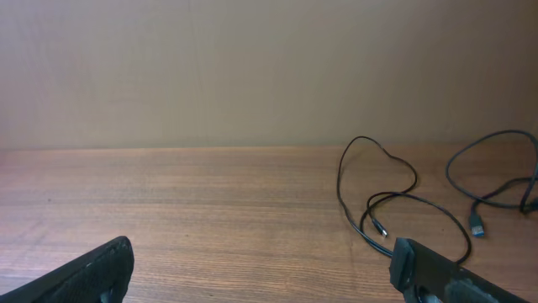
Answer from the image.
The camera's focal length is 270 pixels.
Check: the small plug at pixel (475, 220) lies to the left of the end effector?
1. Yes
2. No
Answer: 2. No
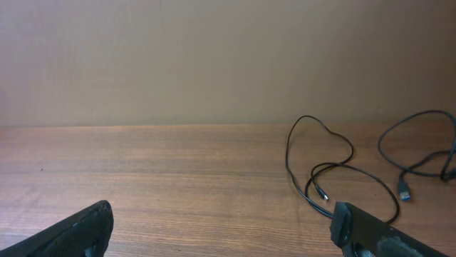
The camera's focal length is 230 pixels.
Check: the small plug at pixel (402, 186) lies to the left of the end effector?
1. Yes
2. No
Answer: 2. No
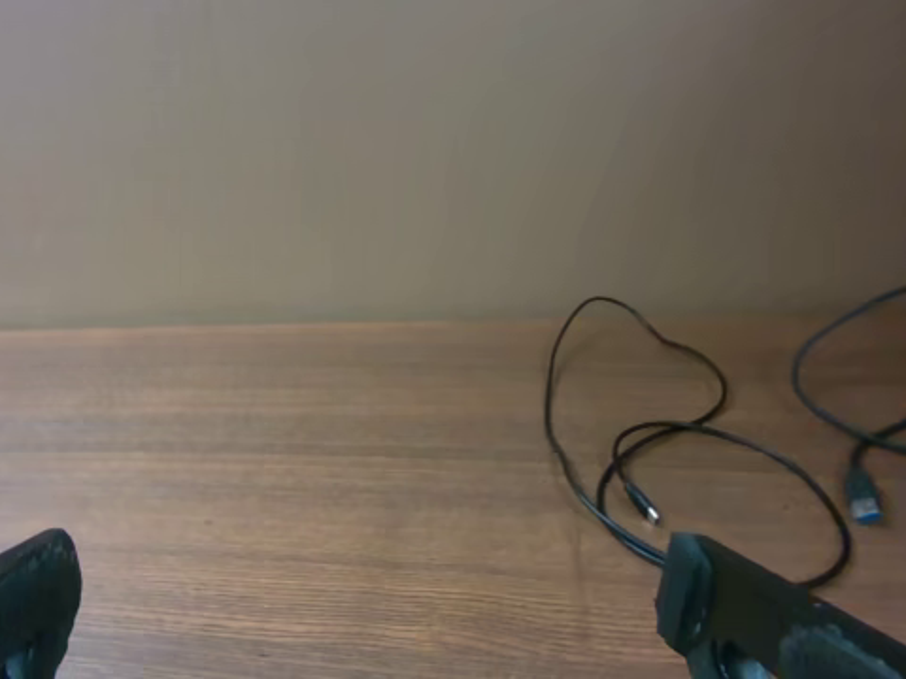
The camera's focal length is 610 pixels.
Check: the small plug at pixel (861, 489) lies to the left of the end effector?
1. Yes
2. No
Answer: 2. No
